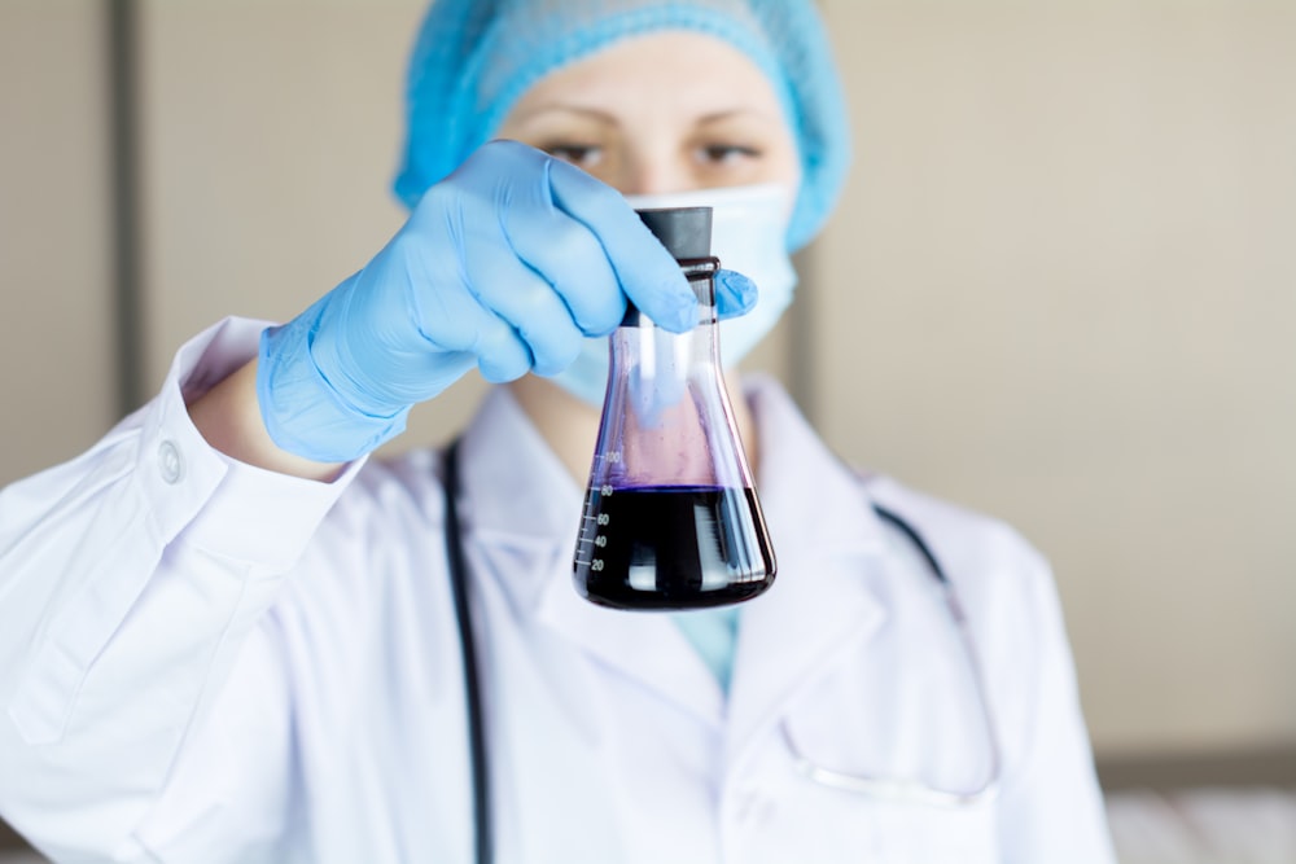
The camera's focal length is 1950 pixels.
How far is the blue face mask from me, looking through this camera? Reply in plain English.
It's about 79.9 cm away.

Are the camera and the erlenmeyer flask separated by more than 100 cm?
no

In terms of distance from the camera, by what margin does the surface at 712,132 exceed the blue latex glove at pixel 471,301? Reply in plain English.
Depth difference is 20.3 cm.

I'm trying to tell which is farther from the camera, the surface at 823,740 or the black rubber stopper. Reply in plain English.
The surface at 823,740, by depth.

If you measured from the camera, would the surface at 495,570 or the surface at 268,529 be closer? Reply in plain English.
It's the surface at 268,529.

